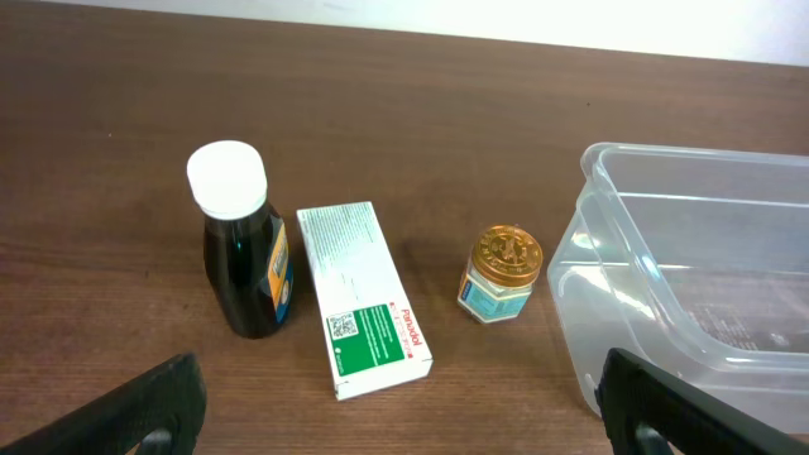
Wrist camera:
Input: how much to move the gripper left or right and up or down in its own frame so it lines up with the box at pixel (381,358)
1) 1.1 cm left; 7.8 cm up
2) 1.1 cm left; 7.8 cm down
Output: 2)
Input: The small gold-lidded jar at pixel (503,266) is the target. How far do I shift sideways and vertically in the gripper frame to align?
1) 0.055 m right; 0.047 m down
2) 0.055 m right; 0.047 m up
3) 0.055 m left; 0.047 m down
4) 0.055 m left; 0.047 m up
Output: 1)
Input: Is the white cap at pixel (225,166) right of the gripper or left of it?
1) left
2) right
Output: 1)
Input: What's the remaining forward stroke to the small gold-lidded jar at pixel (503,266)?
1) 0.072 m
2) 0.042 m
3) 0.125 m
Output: 3)
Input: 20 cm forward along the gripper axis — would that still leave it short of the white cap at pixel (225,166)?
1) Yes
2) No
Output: 2)
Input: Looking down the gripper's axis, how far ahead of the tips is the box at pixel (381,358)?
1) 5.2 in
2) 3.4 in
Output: 2)
